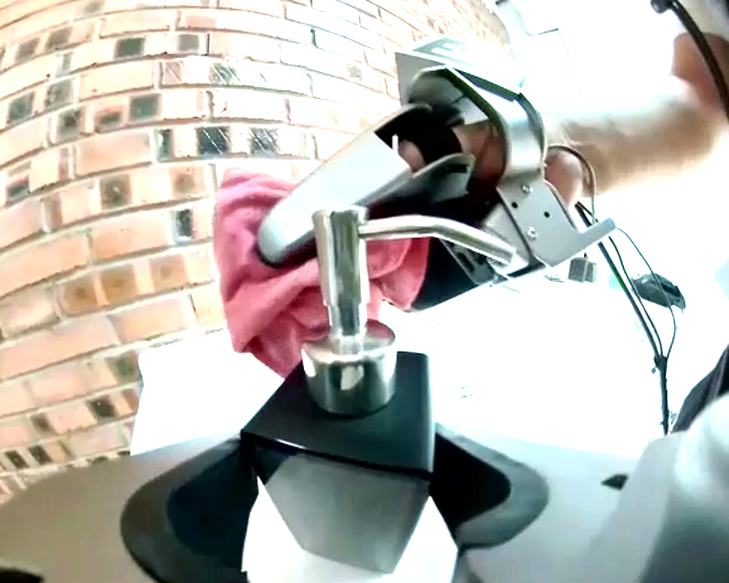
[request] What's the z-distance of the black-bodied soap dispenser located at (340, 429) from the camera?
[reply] 7.6 cm.
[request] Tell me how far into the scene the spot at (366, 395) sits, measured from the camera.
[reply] 8.2 cm.
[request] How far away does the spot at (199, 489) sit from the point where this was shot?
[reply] 4.7 cm.
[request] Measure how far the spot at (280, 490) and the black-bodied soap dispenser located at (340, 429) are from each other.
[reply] 5.1 cm.
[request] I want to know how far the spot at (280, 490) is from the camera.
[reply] 7.8 cm.
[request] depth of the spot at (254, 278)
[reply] 10.5 cm.
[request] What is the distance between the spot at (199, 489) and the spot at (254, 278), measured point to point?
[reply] 9.4 cm.
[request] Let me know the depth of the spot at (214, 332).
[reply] 31.3 cm.
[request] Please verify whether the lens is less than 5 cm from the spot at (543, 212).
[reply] No.
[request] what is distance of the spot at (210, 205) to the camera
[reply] 28.0 cm.
